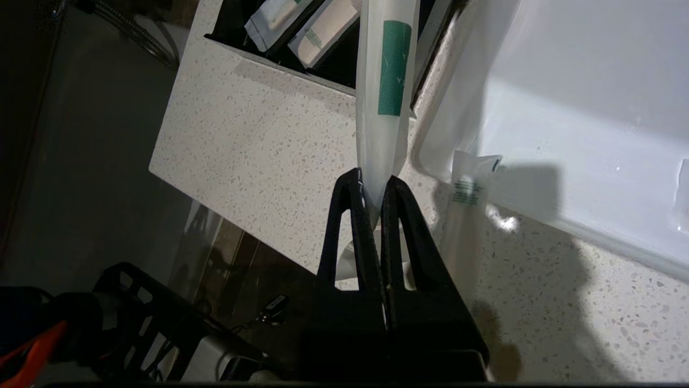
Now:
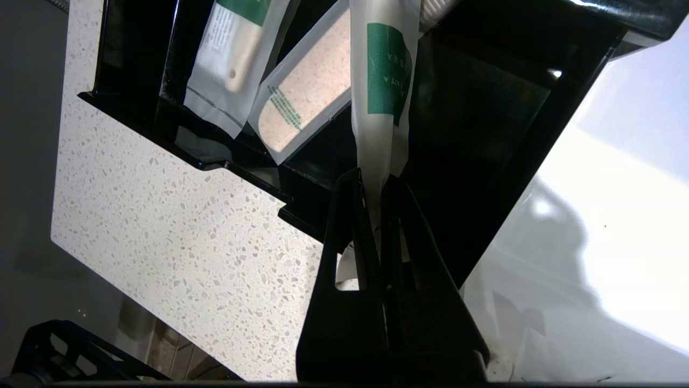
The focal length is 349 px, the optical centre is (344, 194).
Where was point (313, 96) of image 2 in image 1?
[328, 29]
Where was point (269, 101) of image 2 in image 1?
[305, 36]
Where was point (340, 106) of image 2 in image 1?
[344, 30]
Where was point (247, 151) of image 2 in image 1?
[290, 65]
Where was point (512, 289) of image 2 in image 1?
[446, 132]
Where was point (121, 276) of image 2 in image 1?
[194, 185]
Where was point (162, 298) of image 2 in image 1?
[221, 194]
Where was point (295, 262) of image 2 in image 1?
[314, 144]
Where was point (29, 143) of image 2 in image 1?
[114, 168]
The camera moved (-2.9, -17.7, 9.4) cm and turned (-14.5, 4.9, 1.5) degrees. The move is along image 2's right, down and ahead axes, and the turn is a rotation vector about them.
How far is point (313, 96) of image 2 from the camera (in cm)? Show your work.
Match in image 1: (328, 29)
Lens distortion: small
With the camera's turn undone = (328, 29) rotated by (14.5, -4.9, -1.5) degrees = (286, -98)
Disparity in y = -98 - 96 = -194 px
Pixels from centre = -98 - 194 = -292 px
Depth = (focal length × move down - pixels from centre × move ahead) / disparity = (349 × (-17.7) - (-292) × 9.4) / (-194) = (-6177.3 - (-2744.8)) / (-194) = -3432.5 / (-194) = 17.7 cm
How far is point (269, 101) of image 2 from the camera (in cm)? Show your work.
Match in image 1: (305, 36)
Lens distortion: small
With the camera's turn undone = (305, 36) rotated by (14.5, -4.9, -1.5) degrees = (259, -89)
Disparity in y = -89 - 101 = -190 px
Pixels from centre = -89 - 194 = -283 px
Depth = (focal length × move down - pixels from centre × move ahead) / disparity = (349 × (-17.7) - (-283) × 9.4) / (-190) = (-6177.3 - (-2660.2)) / (-190) = -3517.1 / (-190) = 18.5 cm
